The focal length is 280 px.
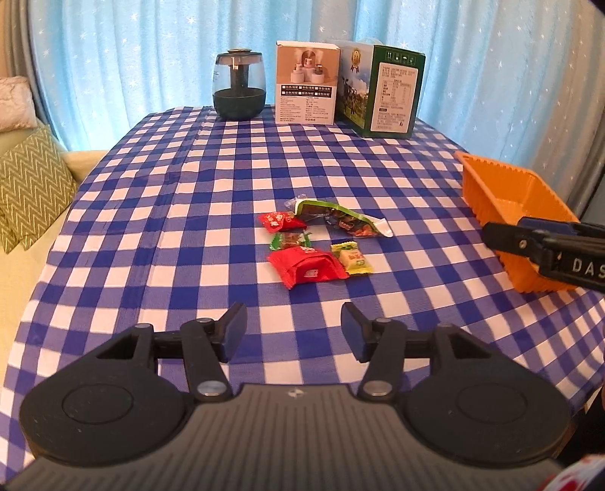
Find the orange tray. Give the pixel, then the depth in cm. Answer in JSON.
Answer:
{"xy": [491, 182], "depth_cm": 40.1}

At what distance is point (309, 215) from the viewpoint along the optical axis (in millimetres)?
311

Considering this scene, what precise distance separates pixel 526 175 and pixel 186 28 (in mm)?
1010

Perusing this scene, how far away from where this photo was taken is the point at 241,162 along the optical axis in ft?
1.42

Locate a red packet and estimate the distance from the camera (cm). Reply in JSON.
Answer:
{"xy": [307, 266], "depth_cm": 25.6}

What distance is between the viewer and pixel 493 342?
21.4cm

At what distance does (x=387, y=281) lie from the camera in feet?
0.90

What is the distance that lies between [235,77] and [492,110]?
0.83 metres

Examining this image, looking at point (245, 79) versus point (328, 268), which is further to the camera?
point (245, 79)

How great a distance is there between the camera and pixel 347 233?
0.32 metres

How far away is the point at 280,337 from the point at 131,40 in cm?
105.7

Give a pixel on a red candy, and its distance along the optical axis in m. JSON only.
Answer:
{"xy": [280, 221], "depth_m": 0.308}

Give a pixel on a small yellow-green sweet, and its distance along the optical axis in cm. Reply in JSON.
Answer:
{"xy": [352, 258], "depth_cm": 27.9}

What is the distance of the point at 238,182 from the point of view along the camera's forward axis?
0.39 meters

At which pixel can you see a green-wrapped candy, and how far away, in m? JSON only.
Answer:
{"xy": [290, 241], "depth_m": 0.290}

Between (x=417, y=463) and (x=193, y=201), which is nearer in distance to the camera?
(x=417, y=463)

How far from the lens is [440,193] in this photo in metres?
0.41

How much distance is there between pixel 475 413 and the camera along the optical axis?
44 millimetres

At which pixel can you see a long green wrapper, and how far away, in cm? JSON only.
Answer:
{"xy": [340, 216], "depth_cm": 30.7}

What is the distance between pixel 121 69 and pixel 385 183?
0.99 m

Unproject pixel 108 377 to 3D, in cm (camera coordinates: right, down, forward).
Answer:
(-4.8, 3.6, 5.5)

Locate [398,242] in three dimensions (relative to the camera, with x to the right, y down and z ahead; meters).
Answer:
(0.122, 0.004, 0.318)

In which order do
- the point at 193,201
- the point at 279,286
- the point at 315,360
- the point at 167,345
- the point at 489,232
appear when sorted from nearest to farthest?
1. the point at 167,345
2. the point at 489,232
3. the point at 315,360
4. the point at 279,286
5. the point at 193,201
